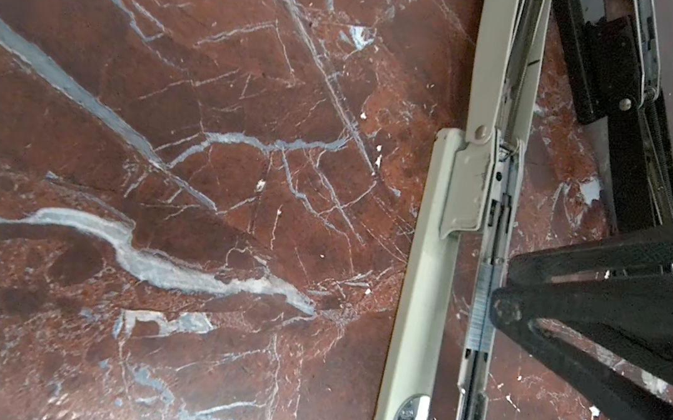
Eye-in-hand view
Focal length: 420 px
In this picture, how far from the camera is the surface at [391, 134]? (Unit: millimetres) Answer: Approximately 206 mm
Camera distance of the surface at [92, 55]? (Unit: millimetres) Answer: Approximately 140 mm
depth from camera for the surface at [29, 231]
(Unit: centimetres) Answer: Approximately 12.7 cm
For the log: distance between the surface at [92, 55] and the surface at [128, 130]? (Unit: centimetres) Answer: Approximately 2.7 cm
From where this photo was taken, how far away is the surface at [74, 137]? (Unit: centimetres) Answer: Approximately 13.6 cm
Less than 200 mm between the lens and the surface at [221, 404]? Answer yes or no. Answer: Yes
